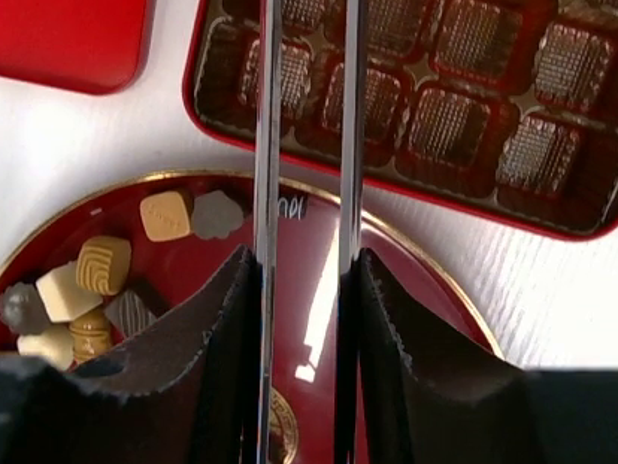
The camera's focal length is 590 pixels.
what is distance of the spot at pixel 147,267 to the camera 0.31 m
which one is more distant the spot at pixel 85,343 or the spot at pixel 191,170 the spot at pixel 85,343
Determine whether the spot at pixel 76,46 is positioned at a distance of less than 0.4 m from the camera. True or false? true
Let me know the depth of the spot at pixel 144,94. 0.29 m
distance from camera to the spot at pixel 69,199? 0.31 m
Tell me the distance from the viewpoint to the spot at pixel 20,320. 0.31 m
